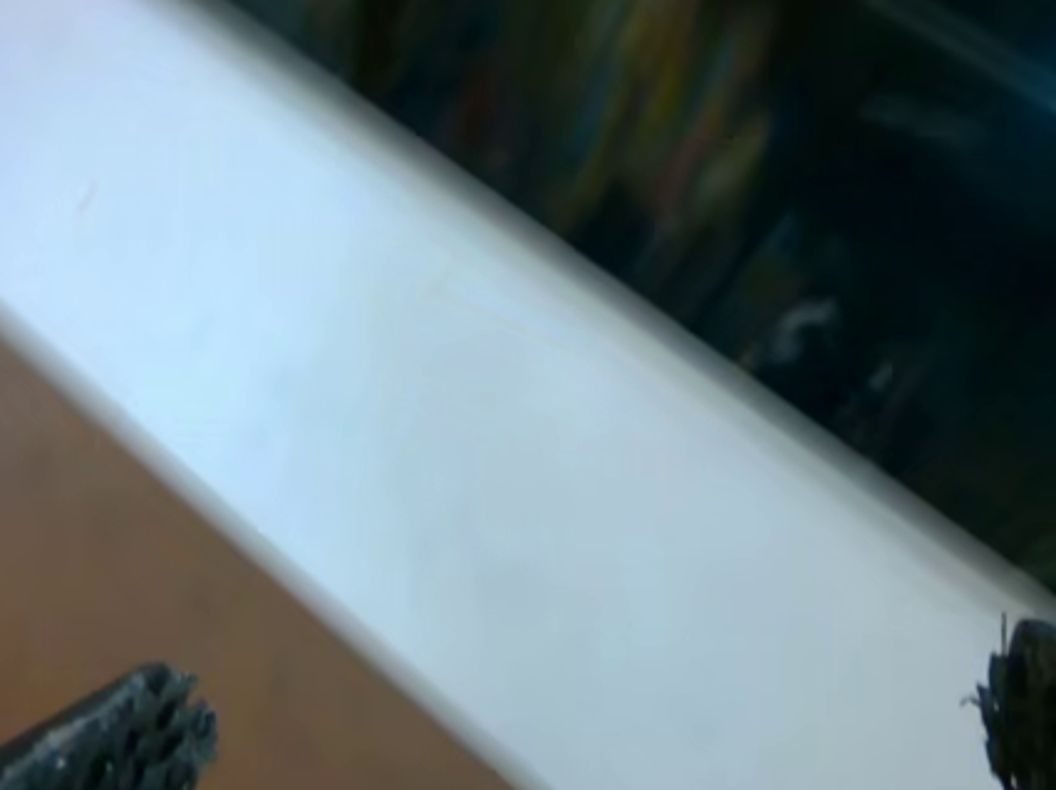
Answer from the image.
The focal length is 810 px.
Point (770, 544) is 28.6 cm above the work surface.
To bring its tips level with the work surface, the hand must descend 39.1 cm.
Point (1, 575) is 0.0 cm above the work surface.
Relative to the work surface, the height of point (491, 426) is 22.3 cm.
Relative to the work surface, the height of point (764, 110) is 55.0 cm.
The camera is 44.4 cm above the work surface.
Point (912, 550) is 34.7 cm above the work surface.
